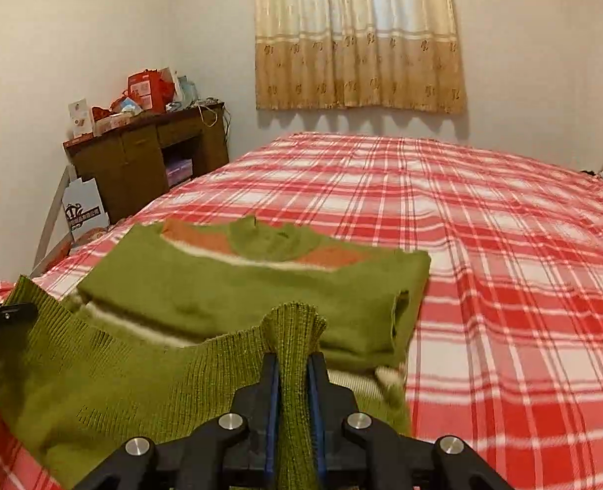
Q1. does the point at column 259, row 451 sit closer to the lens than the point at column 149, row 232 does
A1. yep

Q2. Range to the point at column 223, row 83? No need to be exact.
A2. 7 feet

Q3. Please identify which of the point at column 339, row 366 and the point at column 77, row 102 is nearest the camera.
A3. the point at column 339, row 366

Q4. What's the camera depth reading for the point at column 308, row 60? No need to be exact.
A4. 6 feet

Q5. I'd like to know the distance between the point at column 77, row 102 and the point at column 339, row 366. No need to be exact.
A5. 6 feet

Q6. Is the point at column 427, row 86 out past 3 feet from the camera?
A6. yep

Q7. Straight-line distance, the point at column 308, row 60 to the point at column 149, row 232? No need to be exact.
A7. 6 feet

